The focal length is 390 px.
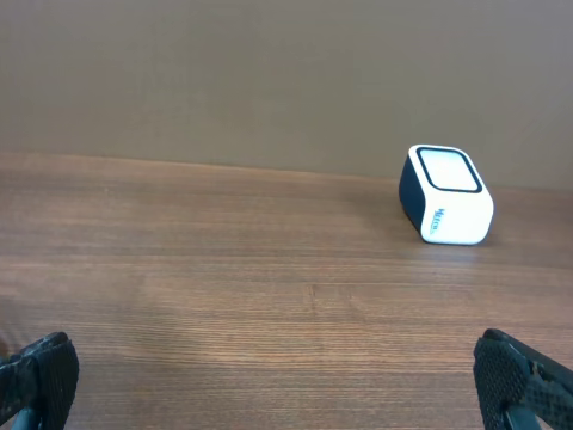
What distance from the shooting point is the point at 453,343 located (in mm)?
342

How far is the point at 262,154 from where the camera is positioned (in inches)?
24.20

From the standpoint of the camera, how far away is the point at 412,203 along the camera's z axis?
51.2cm

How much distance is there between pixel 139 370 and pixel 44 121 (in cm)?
45.6

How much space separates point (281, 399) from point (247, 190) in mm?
330

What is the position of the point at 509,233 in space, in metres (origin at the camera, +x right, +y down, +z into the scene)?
(0.304, 0.025, 0.532)

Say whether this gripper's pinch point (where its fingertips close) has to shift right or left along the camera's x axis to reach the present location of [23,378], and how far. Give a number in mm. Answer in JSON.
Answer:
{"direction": "left", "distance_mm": 50}

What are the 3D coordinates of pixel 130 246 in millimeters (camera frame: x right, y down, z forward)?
(-166, 34, 409)

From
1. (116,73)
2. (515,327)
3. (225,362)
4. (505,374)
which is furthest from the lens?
(116,73)

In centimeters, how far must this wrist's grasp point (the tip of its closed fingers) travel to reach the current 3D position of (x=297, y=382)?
21.4

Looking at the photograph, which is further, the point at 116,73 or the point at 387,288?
the point at 116,73

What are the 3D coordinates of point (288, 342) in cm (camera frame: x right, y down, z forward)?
(0.1, 10.5, 32.1)

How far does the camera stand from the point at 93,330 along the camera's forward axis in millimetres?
307

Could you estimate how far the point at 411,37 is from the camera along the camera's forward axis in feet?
1.766

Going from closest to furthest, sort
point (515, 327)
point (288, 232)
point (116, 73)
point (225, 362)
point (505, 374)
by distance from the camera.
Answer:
1. point (505, 374)
2. point (225, 362)
3. point (515, 327)
4. point (288, 232)
5. point (116, 73)

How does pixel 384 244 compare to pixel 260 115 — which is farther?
pixel 260 115

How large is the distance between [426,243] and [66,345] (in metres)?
0.456

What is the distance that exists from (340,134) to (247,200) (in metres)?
0.189

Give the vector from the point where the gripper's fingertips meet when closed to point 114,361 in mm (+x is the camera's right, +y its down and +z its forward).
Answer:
(-126, 75, 190)

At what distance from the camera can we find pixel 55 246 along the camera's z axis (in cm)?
39.4

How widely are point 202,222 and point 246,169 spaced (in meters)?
0.174

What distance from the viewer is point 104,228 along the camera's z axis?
43.2 cm

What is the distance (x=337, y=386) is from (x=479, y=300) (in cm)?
19.8

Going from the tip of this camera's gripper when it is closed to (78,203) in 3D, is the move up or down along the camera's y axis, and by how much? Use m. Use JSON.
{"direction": "up", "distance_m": 0.048}

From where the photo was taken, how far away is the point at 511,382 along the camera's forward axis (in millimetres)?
78

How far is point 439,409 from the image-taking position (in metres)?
0.283
